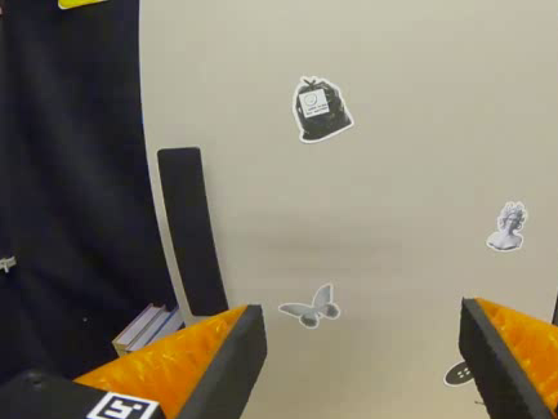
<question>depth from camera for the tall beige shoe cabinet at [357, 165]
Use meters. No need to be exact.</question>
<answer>0.32 meters</answer>
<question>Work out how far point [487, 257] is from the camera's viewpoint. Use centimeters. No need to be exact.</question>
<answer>34 centimeters</answer>
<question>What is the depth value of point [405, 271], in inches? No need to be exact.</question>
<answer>14 inches</answer>
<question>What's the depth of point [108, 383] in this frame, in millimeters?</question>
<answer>100 millimeters</answer>
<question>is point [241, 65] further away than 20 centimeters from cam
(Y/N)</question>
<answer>Y</answer>
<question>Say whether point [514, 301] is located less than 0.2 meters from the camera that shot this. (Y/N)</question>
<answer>N</answer>
